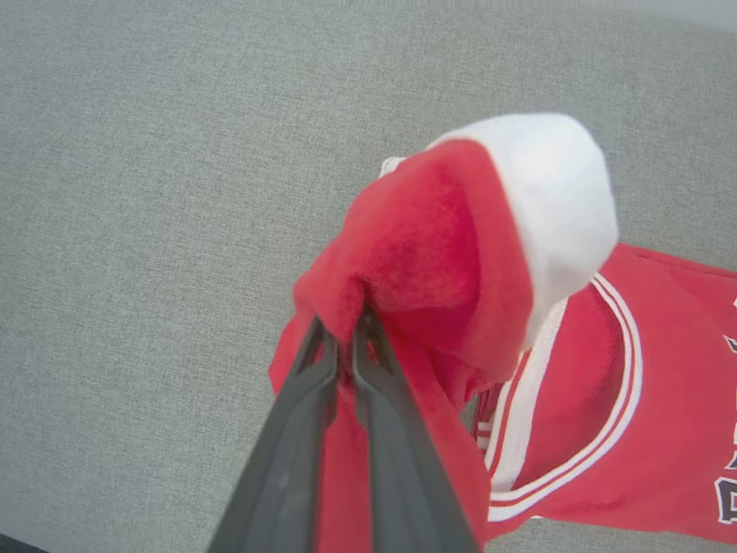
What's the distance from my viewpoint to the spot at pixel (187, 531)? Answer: 22.4 cm
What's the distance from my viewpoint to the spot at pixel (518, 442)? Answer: 19.9 cm
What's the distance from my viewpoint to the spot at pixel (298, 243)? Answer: 23.4 cm
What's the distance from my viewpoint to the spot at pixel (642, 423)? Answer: 19.7 cm
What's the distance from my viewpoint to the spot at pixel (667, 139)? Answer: 25.9 cm
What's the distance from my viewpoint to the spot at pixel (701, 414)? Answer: 20.1 cm
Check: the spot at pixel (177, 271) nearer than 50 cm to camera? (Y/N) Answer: Y
